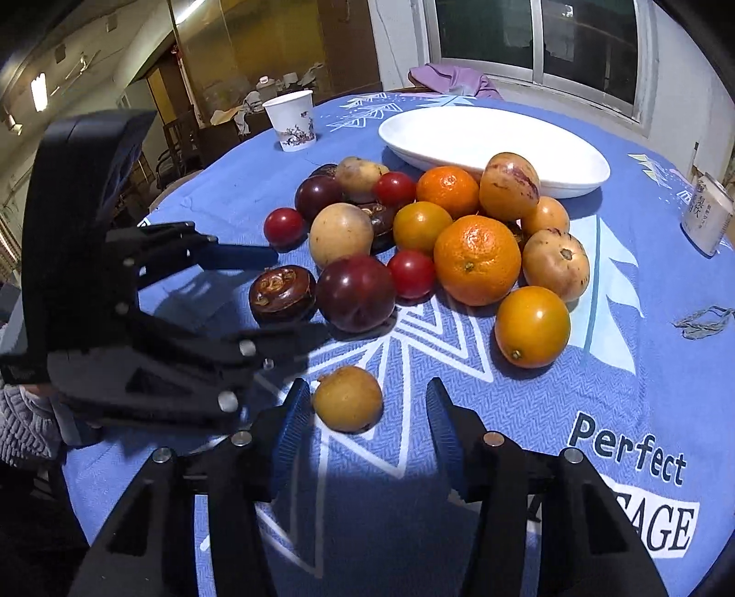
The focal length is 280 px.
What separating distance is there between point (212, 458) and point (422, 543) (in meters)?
0.086

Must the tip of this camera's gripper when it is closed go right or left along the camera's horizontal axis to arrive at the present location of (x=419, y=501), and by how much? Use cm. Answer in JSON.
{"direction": "right", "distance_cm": 1.9}

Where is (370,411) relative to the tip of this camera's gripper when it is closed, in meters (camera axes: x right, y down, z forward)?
(-0.001, 0.003, -0.021)

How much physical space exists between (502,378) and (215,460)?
5.08 inches

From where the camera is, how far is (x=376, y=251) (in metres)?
0.178

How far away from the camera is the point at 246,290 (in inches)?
7.22

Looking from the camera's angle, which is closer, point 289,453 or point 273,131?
point 289,453

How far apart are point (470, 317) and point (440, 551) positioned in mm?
117

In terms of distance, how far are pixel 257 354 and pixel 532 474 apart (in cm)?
10.7

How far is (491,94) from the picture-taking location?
0.752 m

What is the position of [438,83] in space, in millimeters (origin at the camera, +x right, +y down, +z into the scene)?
(282, -934, 841)

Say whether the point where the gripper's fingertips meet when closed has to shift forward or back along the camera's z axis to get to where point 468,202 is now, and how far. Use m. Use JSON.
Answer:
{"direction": "forward", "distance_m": 0.035}

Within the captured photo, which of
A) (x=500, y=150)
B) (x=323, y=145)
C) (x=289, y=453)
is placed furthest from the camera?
(x=323, y=145)

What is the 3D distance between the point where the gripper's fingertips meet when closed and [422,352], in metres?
0.032

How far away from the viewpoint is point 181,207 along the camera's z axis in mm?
315

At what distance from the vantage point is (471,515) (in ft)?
0.291

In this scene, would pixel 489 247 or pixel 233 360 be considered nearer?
pixel 233 360

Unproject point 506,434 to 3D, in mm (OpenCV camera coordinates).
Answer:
(65, 57, 114)

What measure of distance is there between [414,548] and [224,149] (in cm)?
182.4

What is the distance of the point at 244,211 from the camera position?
272mm

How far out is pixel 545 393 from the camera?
0.123 metres

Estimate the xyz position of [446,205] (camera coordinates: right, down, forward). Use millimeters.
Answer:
(49, -68, 165)

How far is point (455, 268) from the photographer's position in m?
0.130

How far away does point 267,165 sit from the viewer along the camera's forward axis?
0.344 metres

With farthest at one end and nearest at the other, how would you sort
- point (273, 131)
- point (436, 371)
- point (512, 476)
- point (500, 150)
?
point (273, 131), point (500, 150), point (436, 371), point (512, 476)

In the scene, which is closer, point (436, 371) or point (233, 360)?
point (233, 360)

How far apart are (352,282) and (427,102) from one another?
0.557 metres
